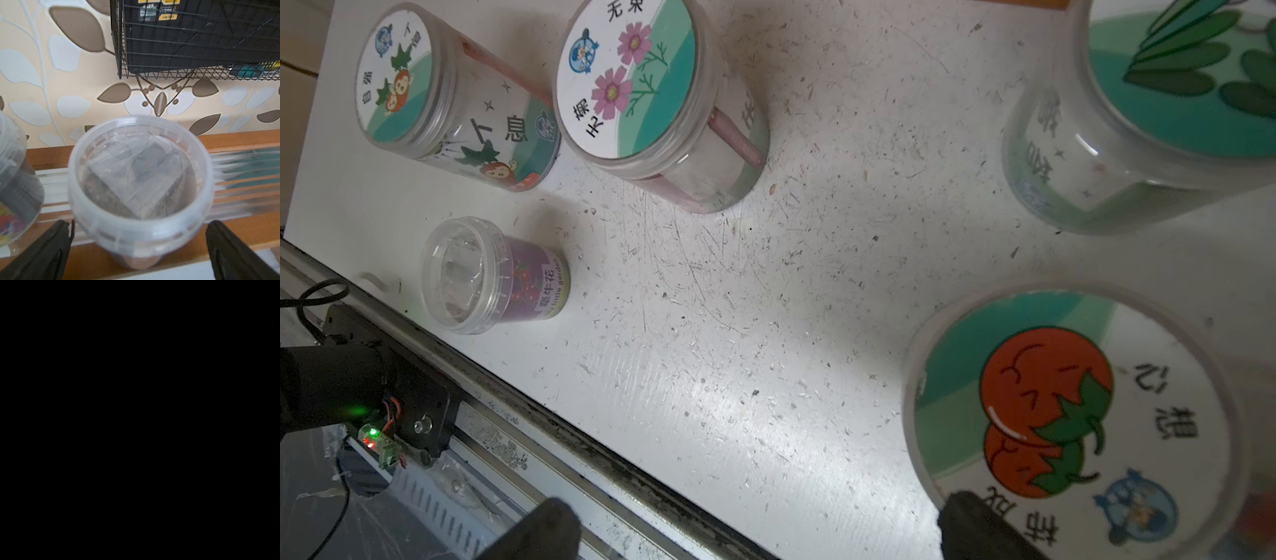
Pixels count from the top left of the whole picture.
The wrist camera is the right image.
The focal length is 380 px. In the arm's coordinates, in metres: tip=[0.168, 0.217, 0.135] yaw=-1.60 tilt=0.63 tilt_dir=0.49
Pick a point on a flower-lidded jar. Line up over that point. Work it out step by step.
Flower-lidded jar: at (628, 75)
Where the gripper would land: (829, 416)
Offset right in the picture ~ -0.074 m
Offset up in the picture ~ 0.151 m
Picture right, in the arm's axes = (cos(yaw), sin(yaw)) = (cos(-1.60), sin(-1.60)) = (-0.029, -1.000)
Picture up, in the arm's axes = (-sin(yaw), cos(yaw)) = (1.000, -0.029)
Move = offset right * picture right + offset up * picture up = -0.074 * (-0.029, -1.000) + 0.151 * (1.000, -0.029) = (0.153, 0.070) m
Target = tip + move = (0.168, 0.217) + (0.153, 0.070) = (0.321, 0.287) m
Length of the move = sqrt(0.153**2 + 0.070**2) = 0.168 m
Lined up before moving (within 0.02 m)? 0.168 >= 0.02, so no
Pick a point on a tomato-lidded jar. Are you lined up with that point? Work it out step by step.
Tomato-lidded jar: at (1067, 431)
Where the gripper would land: (829, 416)
Offset right in the picture ~ 0.080 m
Offset up in the picture ~ 0.018 m (as if seen from straight overhead; perspective puts the point's pixel below the landing spot)
Picture right, in the arm's axes = (cos(yaw), sin(yaw)) = (cos(-1.60), sin(-1.60)) = (-0.029, -1.000)
Picture up, in the arm's axes = (-sin(yaw), cos(yaw)) = (1.000, -0.029)
Move = offset right * picture right + offset up * picture up = 0.080 * (-0.029, -1.000) + 0.018 * (1.000, -0.029) = (0.016, -0.081) m
Target = tip + move = (0.168, 0.217) + (0.016, -0.081) = (0.184, 0.136) m
Length of the move = sqrt(0.016**2 + (-0.081)**2) = 0.083 m
Lined up (within 0.02 m)? 0.083 >= 0.02, so no
